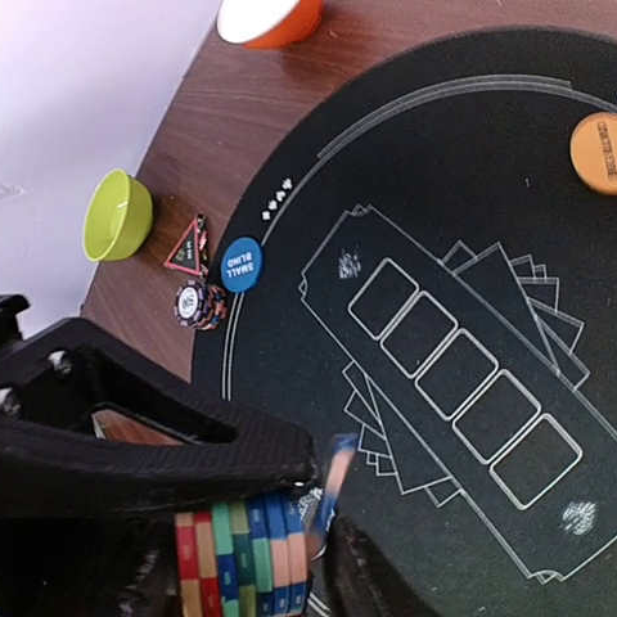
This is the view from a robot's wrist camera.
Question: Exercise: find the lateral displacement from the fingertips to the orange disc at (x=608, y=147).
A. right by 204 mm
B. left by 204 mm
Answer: A

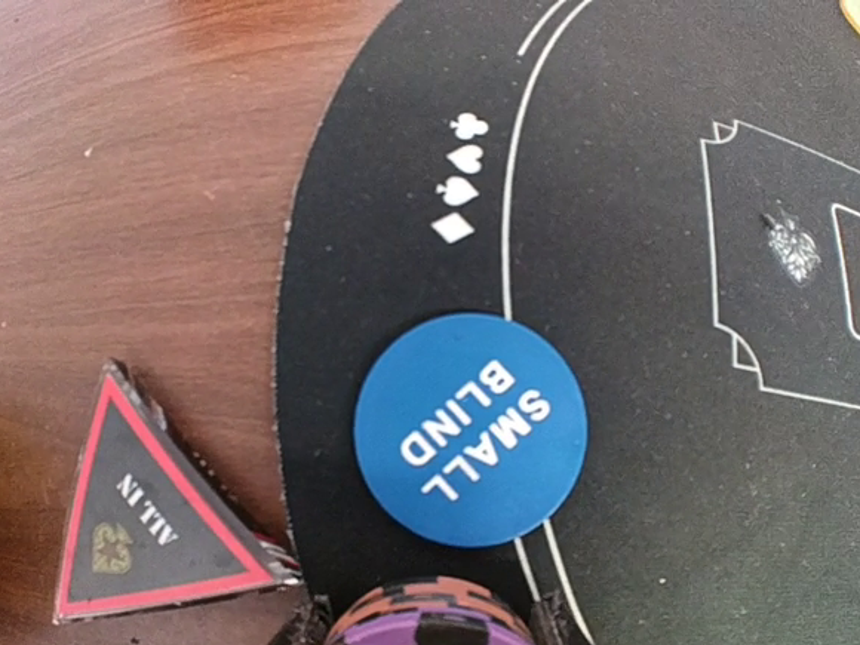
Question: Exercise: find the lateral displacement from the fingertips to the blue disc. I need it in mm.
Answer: right by 7 mm

